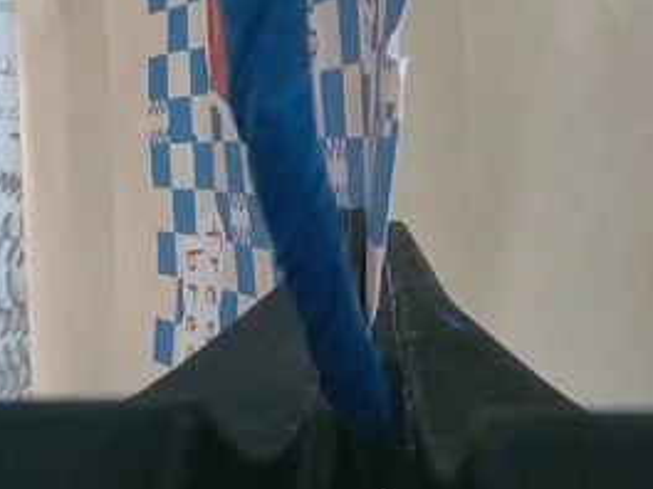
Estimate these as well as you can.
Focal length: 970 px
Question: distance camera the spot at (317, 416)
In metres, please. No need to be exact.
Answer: Roughly 0.08 m from the viewpoint.

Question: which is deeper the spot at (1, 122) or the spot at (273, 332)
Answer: The spot at (1, 122) is the more distant one.

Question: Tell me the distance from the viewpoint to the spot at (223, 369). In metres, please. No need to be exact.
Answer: 0.09 m or so.

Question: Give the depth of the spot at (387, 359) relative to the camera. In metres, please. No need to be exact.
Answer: Depth: 0.09 m.

